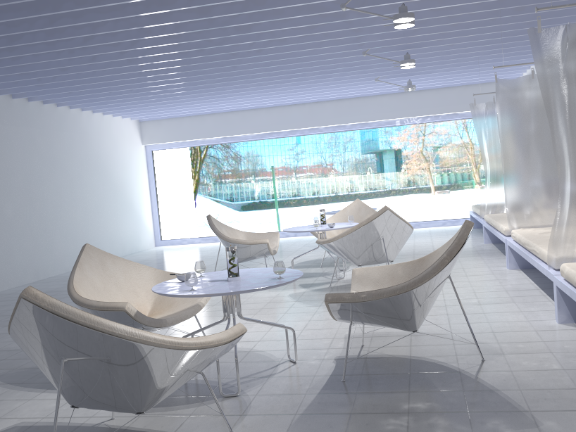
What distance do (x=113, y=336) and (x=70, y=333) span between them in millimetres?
151

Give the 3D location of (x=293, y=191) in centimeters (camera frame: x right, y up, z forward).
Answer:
(13, 52, 1343)

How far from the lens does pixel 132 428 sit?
2793 mm

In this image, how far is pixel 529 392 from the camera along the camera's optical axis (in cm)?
279

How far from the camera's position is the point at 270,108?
11.6 metres

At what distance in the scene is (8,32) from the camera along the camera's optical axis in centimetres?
520

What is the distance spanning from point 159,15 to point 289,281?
3111 mm

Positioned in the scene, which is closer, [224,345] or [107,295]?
[224,345]

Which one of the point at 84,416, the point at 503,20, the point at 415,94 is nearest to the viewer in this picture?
the point at 84,416

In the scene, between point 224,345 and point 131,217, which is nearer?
point 224,345

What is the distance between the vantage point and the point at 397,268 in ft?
12.4

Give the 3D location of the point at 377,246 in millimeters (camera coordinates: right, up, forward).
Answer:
(809, -279, 5659)

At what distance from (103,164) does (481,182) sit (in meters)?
7.33

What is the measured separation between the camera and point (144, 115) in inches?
446

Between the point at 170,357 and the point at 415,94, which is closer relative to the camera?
the point at 170,357

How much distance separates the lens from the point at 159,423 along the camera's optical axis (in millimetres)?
2830

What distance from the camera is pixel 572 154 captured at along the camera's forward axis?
12.6 feet

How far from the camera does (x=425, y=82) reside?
1029cm

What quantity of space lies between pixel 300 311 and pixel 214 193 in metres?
9.05

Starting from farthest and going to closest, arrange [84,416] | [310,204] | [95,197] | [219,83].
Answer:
[310,204]
[95,197]
[219,83]
[84,416]

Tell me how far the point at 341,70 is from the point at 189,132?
14.2 ft

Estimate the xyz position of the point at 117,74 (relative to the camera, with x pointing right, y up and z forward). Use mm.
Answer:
(-1975, 1641, 7275)

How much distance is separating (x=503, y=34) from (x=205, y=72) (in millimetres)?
3542
